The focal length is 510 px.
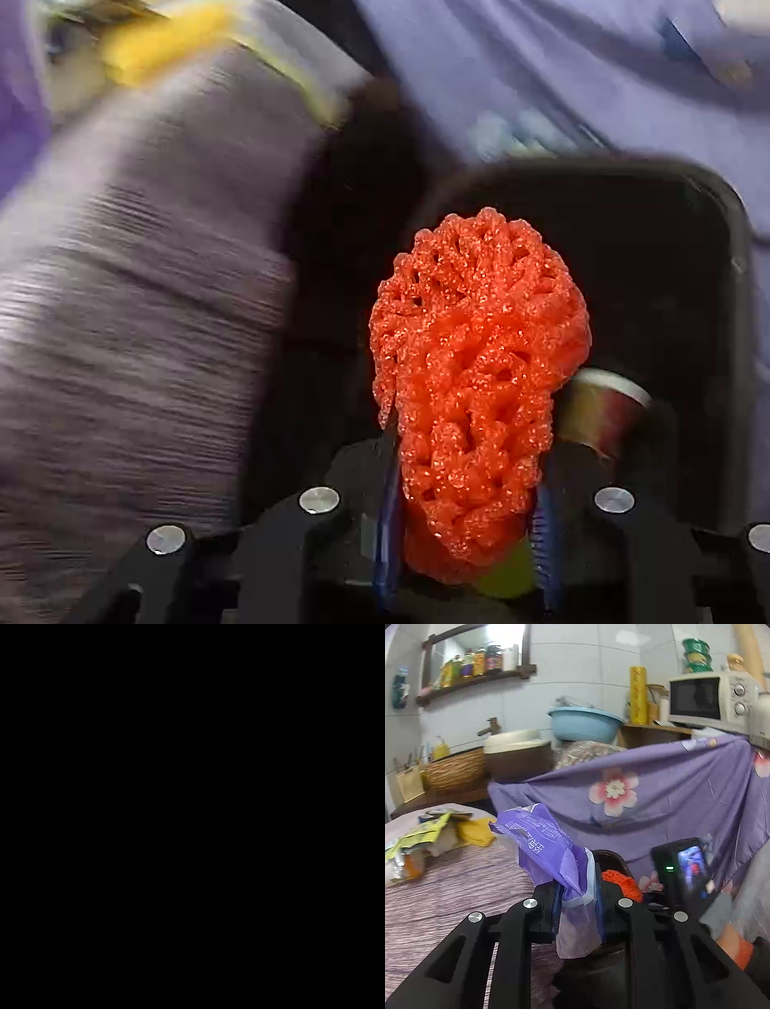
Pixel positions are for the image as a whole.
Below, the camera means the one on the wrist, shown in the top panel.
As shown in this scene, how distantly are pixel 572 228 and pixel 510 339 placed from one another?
0.954 feet

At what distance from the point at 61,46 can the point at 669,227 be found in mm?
453

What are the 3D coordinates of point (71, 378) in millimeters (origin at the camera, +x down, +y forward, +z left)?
(25, 156, 112)

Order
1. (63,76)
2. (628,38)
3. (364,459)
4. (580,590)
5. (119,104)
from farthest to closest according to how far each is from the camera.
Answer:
(628,38) > (63,76) > (119,104) > (364,459) > (580,590)

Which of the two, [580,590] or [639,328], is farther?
[639,328]

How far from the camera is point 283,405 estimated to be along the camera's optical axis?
23.8cm

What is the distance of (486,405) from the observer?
95mm

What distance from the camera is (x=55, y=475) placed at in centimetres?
15.1

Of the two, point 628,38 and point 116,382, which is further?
point 628,38

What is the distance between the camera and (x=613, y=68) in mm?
375

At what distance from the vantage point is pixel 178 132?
20.0cm

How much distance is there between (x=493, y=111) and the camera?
514mm

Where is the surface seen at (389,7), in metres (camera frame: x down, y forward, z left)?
(-0.326, 0.482, 0.006)

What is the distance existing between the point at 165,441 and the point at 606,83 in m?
0.430

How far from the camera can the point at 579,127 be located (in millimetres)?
441

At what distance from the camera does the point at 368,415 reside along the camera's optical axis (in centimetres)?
28.3

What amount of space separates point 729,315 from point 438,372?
199 millimetres
